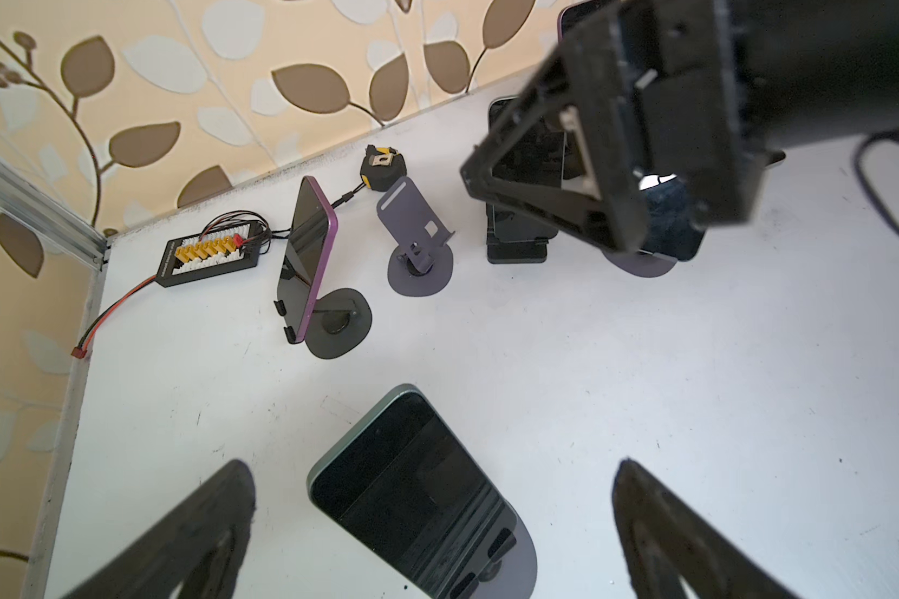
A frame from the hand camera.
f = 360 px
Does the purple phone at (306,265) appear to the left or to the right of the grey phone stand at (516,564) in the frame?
left
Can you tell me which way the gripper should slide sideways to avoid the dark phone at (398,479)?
right
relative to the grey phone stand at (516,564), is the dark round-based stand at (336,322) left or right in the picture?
left
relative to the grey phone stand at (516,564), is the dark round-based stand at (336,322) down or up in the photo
up
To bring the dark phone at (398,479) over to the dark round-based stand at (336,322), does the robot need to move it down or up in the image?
up
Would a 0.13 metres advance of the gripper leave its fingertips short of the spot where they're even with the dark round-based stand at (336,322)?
Yes
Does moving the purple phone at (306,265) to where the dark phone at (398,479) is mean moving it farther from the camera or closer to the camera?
closer
